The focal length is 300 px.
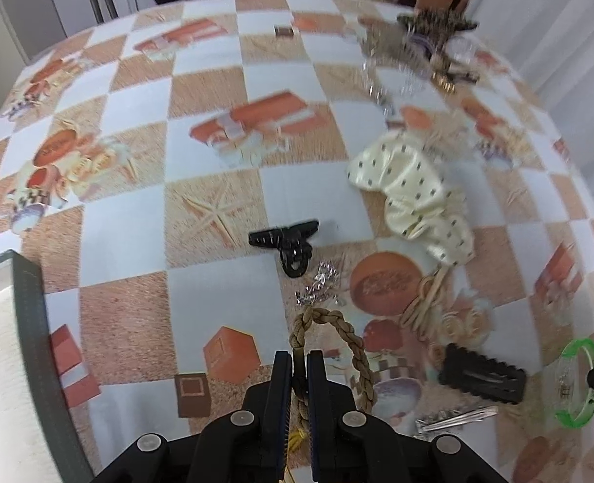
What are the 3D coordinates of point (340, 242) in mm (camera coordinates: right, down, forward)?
(28, 1, 189)

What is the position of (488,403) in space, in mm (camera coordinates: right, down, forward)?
(137, 109, 157)

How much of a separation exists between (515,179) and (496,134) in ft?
0.195

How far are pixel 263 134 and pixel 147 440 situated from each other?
0.673ft

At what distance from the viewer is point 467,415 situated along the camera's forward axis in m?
0.153

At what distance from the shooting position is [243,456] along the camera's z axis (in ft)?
0.204

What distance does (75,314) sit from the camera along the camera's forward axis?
151 millimetres

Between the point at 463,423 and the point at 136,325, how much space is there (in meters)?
0.219

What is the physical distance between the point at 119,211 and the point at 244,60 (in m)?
0.184

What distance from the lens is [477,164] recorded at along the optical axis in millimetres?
238

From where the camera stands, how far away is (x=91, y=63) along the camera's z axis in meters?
0.242

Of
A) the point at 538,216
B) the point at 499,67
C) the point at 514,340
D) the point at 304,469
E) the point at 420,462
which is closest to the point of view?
the point at 420,462

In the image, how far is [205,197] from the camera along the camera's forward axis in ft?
0.627

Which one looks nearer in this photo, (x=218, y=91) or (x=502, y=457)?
(x=502, y=457)

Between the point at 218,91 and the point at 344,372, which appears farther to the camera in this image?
the point at 218,91

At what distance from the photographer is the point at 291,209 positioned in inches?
7.64

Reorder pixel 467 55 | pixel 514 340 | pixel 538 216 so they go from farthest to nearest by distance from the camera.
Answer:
1. pixel 467 55
2. pixel 538 216
3. pixel 514 340

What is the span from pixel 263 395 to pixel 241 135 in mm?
183

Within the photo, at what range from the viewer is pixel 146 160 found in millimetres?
198

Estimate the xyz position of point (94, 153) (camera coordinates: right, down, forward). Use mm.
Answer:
(-163, -78, 198)

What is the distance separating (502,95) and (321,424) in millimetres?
442

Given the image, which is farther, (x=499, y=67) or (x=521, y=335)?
(x=499, y=67)

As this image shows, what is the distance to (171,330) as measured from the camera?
0.157m
